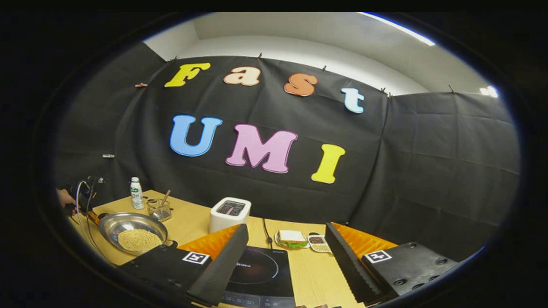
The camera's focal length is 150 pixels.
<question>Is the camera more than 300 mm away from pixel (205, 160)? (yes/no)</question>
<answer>yes</answer>
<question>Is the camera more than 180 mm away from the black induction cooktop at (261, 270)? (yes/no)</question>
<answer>yes</answer>
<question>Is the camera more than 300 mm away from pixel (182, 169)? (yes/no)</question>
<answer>yes</answer>
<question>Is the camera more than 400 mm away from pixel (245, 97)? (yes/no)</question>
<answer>yes</answer>
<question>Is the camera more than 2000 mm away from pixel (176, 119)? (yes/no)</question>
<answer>no</answer>
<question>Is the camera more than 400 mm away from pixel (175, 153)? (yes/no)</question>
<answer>yes</answer>
